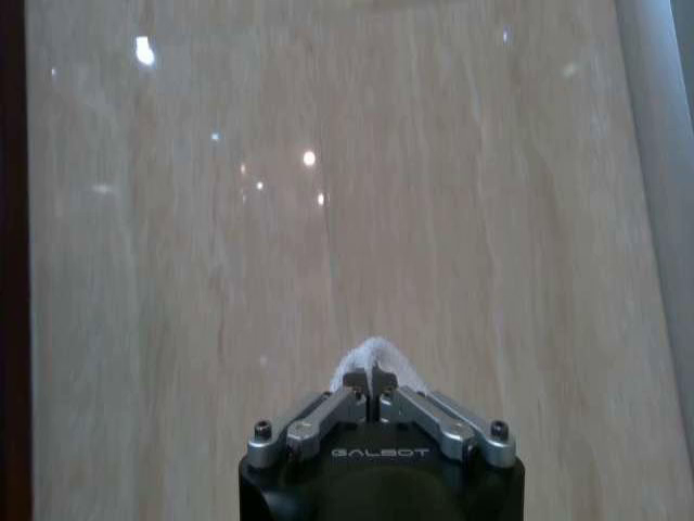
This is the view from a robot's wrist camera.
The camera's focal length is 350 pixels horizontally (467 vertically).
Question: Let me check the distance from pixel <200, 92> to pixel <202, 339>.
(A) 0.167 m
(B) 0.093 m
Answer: A

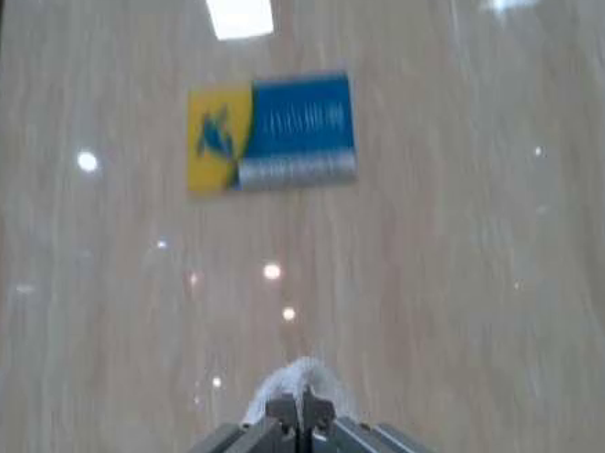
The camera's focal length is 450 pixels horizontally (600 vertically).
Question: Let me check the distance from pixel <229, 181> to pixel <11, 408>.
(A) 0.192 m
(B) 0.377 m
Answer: A

